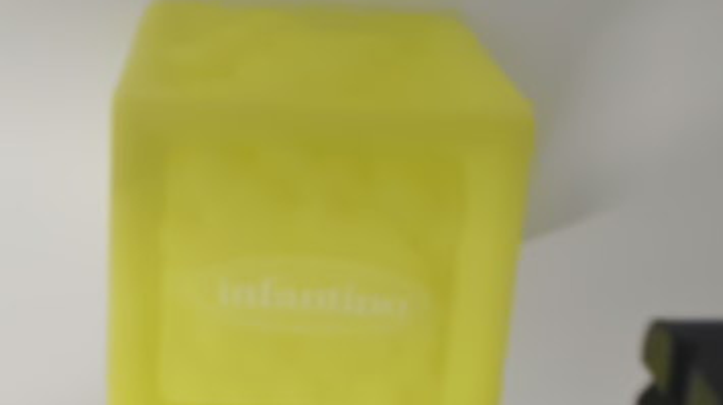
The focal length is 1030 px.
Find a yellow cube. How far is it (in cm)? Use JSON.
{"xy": [320, 161], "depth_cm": 13.6}
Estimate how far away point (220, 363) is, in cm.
14.4
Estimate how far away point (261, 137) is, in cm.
13.5
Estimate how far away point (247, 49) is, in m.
0.157
